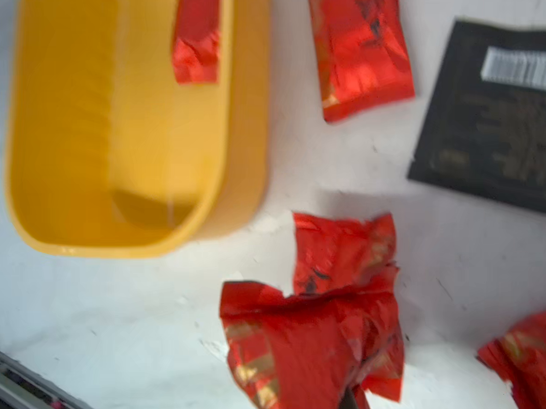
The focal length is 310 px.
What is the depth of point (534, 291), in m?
0.156
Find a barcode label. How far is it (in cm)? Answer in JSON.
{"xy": [522, 67], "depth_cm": 16.1}
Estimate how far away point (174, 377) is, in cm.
22.2
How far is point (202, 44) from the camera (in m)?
0.204
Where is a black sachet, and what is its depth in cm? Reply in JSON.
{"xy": [507, 144], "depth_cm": 16.1}
